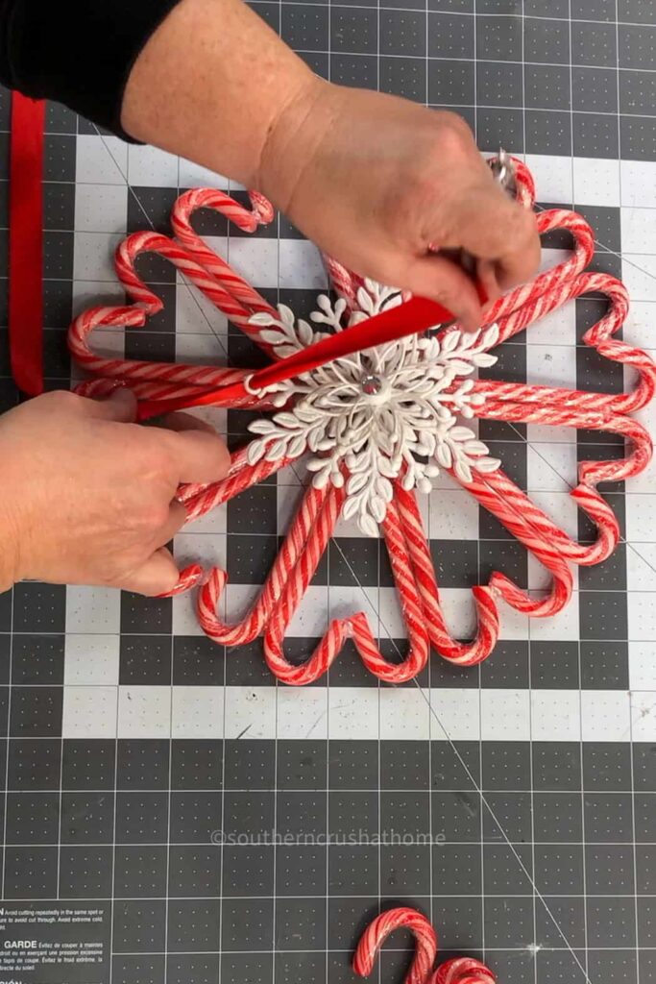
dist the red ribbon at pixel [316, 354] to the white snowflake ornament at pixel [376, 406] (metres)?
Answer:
approximately 0.057 metres
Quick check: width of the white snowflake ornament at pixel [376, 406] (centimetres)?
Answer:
approximately 11.8 centimetres
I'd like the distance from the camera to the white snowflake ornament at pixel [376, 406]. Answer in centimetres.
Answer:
approximately 57.3 centimetres
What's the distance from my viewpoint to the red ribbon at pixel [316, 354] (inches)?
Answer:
approximately 20.8 inches
